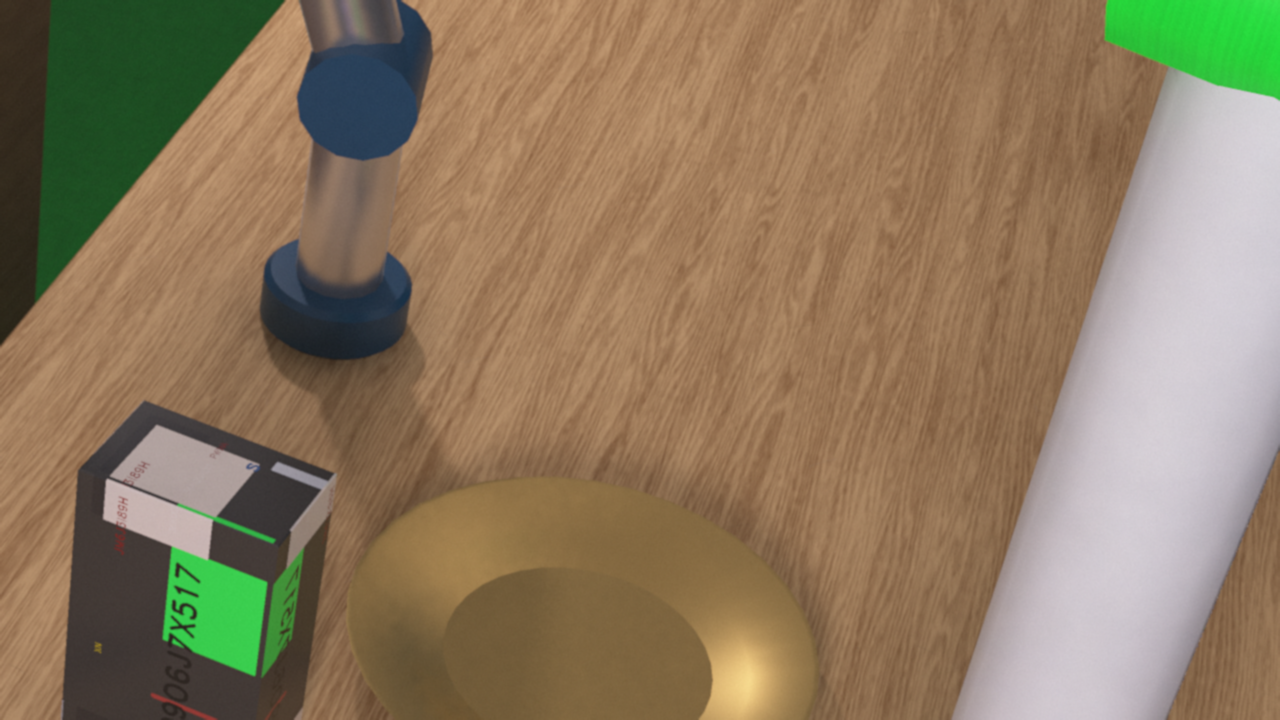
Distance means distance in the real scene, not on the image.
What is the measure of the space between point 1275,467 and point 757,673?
444 millimetres

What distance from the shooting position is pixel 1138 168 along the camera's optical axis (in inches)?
31.92

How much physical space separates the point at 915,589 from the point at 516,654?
0.823 ft

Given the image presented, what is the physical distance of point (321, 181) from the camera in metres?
1.47

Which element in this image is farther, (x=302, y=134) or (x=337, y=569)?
(x=302, y=134)

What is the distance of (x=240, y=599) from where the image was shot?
1145 mm

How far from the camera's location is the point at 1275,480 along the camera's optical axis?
5.239ft

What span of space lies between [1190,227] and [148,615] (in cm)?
58.0

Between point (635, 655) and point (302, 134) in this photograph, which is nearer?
point (635, 655)

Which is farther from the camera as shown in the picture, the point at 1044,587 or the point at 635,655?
the point at 635,655

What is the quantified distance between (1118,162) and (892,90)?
0.18m

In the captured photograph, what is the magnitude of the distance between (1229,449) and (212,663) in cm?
53.3

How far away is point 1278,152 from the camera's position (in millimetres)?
754

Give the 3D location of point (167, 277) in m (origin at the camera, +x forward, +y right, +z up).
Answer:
(1.553, -0.292, 0.051)

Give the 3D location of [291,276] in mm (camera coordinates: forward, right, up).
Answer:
(1517, -211, 50)

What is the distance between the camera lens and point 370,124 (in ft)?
4.67

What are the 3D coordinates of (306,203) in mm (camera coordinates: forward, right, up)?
(1487, -197, 93)

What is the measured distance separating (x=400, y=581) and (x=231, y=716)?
0.18 m

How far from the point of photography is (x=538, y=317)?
159.1 cm

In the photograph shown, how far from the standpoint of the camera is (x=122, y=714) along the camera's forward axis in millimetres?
1213

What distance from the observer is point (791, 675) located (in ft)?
4.39

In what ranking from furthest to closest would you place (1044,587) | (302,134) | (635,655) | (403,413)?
(302,134) → (403,413) → (635,655) → (1044,587)

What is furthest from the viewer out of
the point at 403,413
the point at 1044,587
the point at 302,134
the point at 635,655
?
the point at 302,134
